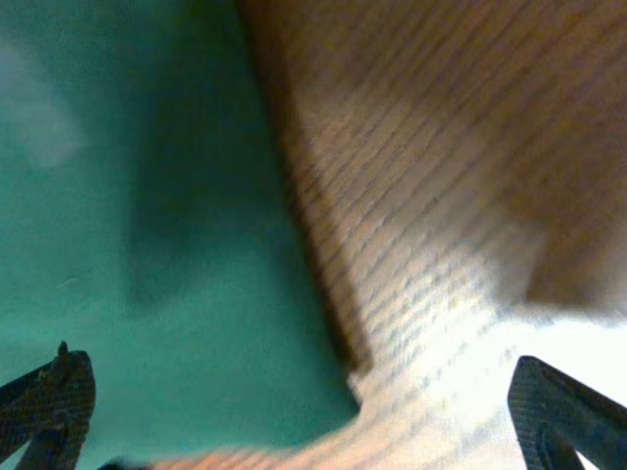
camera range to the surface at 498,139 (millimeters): 98
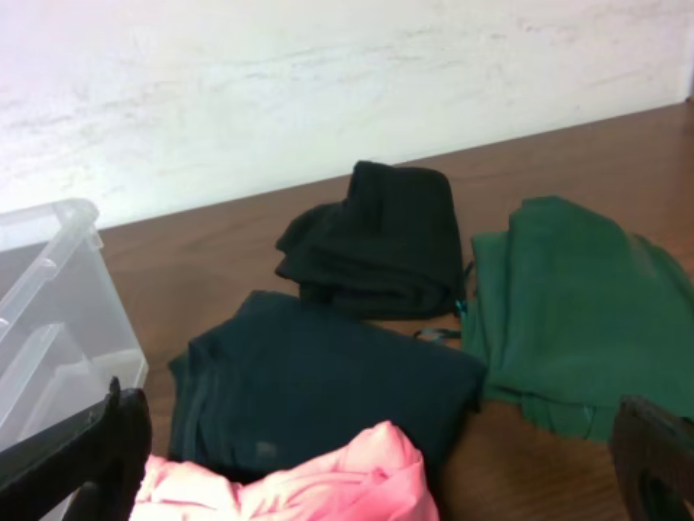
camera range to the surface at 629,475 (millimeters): 86
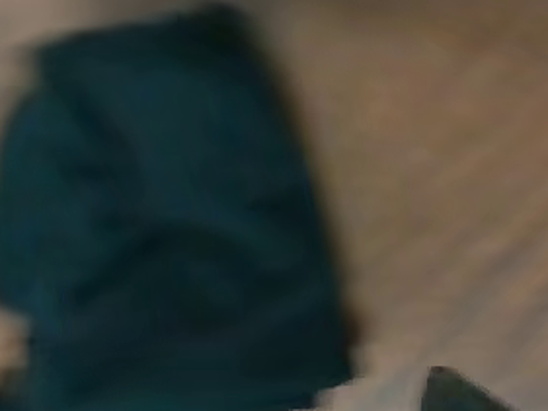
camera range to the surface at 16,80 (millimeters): 325
